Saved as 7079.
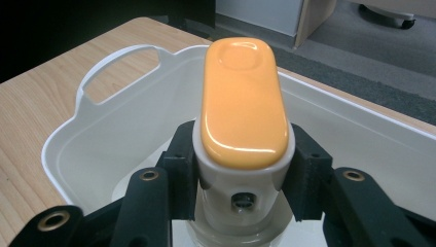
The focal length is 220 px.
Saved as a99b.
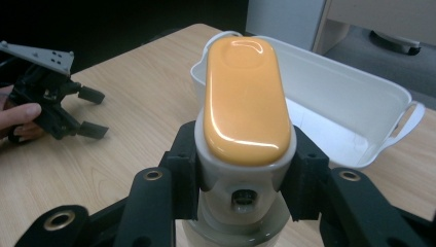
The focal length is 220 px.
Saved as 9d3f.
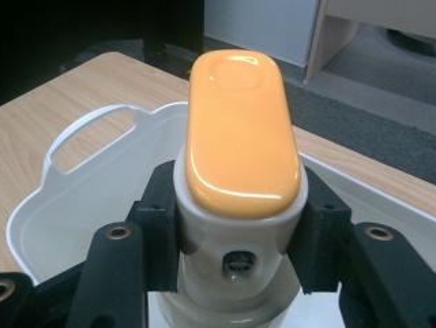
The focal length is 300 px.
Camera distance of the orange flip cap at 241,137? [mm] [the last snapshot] 77 mm.
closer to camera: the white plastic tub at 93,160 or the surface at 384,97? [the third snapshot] The white plastic tub at 93,160.
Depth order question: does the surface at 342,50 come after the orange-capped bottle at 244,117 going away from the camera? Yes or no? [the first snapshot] Yes.
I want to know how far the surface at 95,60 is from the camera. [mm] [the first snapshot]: 397 mm.
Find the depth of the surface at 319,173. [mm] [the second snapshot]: 74 mm.
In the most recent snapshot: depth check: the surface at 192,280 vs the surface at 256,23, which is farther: The surface at 256,23.
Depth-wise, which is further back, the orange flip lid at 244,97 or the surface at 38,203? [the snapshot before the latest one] The surface at 38,203.
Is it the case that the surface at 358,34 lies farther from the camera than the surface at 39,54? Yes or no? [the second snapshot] Yes.
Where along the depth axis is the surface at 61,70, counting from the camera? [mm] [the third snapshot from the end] 382 mm.
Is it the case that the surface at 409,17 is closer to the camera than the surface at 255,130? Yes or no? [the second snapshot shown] No.
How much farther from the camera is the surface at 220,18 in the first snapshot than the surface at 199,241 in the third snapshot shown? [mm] 1628 mm.
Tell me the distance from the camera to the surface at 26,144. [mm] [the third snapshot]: 371 mm.
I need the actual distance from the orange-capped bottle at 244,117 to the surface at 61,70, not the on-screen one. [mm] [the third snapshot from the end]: 425 mm.
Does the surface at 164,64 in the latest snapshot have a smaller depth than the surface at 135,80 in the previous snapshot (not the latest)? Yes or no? No.
